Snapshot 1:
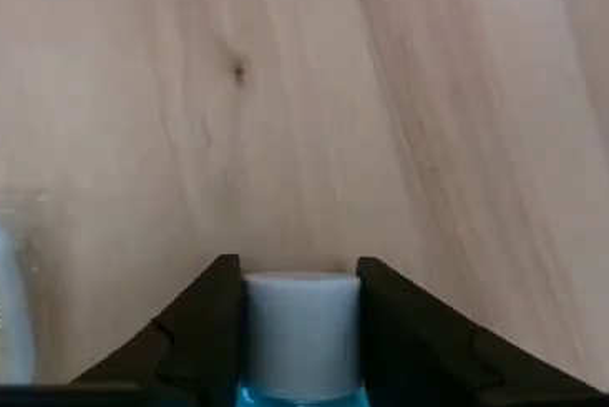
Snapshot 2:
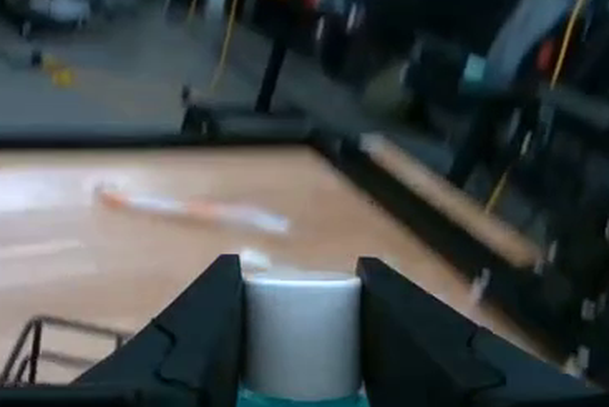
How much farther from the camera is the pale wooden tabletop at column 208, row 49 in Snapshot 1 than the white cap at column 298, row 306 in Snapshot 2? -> 0.032 m.
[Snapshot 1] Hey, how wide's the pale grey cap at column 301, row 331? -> 0.019 m.
